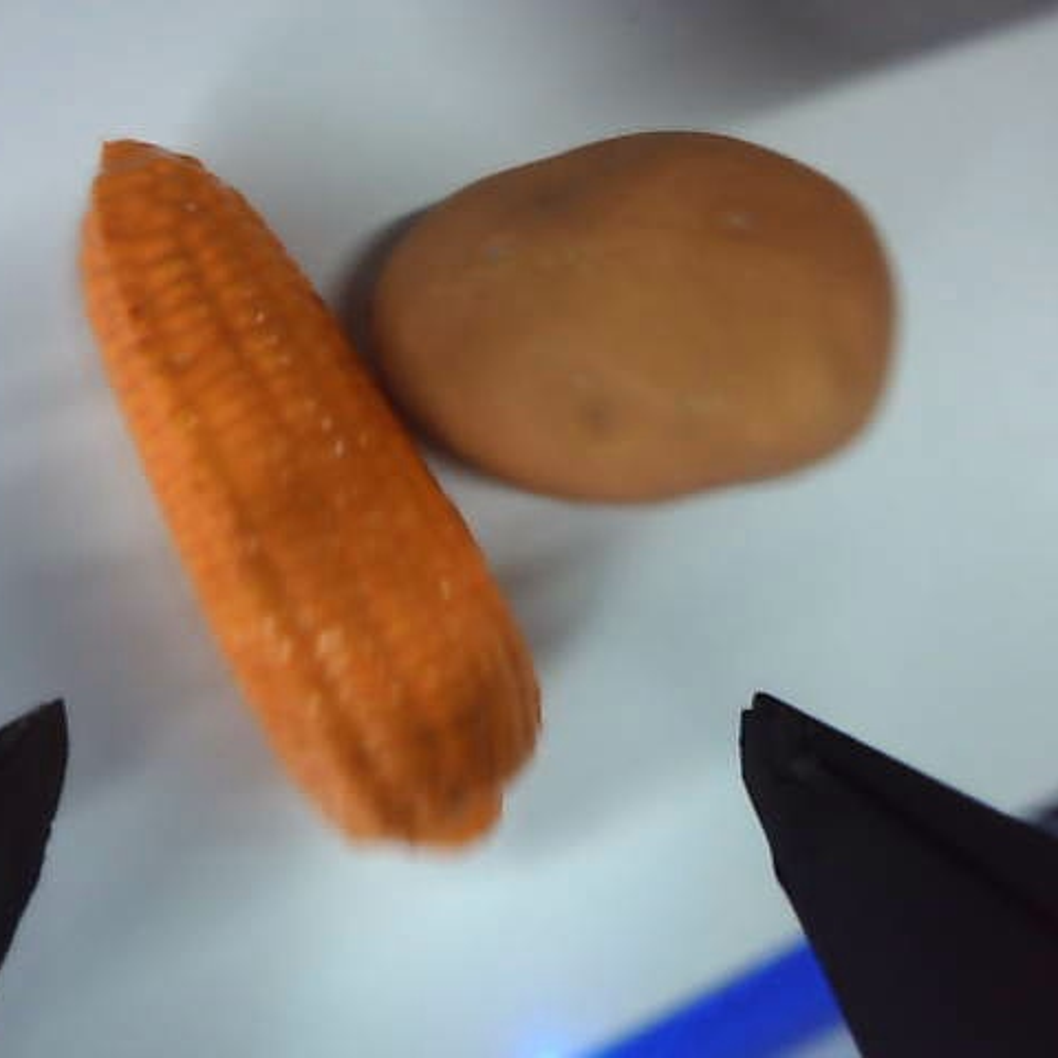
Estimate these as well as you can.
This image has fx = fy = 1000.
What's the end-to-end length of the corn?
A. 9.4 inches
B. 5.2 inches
B.
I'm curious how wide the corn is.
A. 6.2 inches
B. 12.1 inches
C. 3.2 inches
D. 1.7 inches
D.
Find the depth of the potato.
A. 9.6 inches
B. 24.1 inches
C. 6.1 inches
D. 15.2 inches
C.
